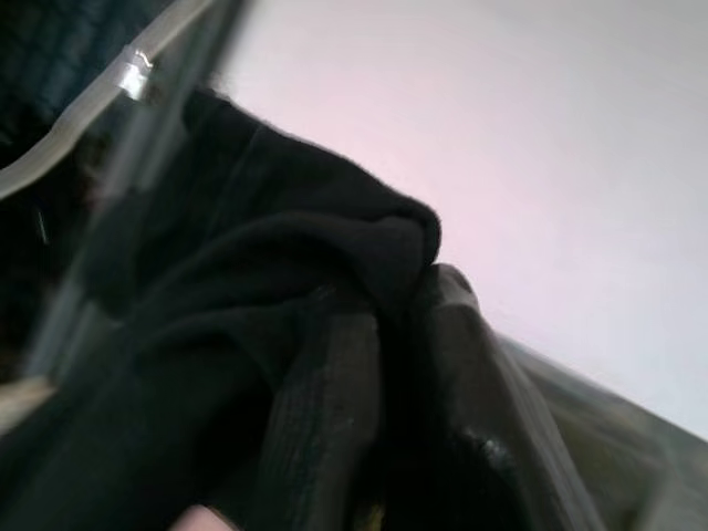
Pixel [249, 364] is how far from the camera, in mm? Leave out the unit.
82
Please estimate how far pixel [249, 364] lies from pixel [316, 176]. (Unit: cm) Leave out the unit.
5.1
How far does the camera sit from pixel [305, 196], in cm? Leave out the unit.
11.1
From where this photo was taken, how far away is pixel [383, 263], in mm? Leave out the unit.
82
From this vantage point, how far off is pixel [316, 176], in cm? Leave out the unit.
11.2
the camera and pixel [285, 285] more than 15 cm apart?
No.
